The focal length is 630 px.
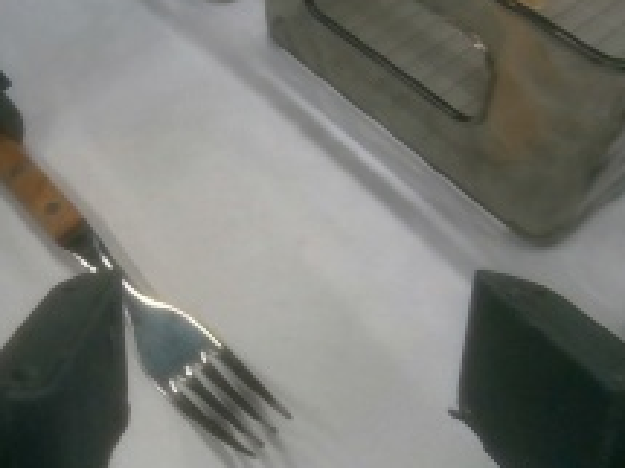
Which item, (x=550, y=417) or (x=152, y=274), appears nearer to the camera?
(x=550, y=417)

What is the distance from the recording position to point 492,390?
0.095 meters

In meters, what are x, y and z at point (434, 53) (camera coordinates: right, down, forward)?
(0.047, -0.071, 0.263)

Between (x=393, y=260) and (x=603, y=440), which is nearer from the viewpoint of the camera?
(x=603, y=440)

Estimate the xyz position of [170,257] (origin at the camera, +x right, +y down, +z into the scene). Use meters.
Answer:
(-0.050, 0.008, 0.217)

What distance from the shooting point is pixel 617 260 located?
0.692 ft

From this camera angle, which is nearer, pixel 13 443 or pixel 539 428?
pixel 13 443

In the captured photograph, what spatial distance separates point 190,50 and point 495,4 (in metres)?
0.149

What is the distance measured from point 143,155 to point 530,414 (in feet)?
0.629

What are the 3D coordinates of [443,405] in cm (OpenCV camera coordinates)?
(3.7, 5.0, 18.6)

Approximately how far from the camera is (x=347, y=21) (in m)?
0.276

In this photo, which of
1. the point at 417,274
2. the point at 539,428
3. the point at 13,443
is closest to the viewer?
the point at 13,443

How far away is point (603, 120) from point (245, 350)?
0.116 meters

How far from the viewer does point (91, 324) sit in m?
0.079

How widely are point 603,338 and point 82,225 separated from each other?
0.182 m

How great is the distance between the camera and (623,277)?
20.7cm

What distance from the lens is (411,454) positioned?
0.585ft

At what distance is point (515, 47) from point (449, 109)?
1.56 inches

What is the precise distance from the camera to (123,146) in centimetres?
24.6

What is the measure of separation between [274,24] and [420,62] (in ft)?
0.200

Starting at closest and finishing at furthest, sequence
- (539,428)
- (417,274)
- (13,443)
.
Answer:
(13,443) < (539,428) < (417,274)

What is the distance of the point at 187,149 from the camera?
244 mm

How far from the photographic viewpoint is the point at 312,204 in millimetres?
227
